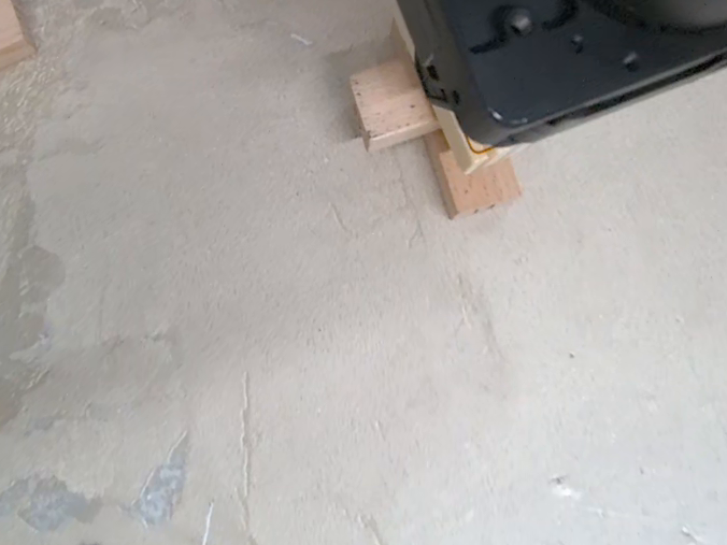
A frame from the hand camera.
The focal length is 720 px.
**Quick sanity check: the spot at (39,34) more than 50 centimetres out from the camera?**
No.

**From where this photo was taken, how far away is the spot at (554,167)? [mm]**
278 millimetres.

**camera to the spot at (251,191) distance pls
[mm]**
271 millimetres.

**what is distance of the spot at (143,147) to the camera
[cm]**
27.1 centimetres.

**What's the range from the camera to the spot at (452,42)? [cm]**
13.0 centimetres.

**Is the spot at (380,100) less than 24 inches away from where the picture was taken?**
Yes.

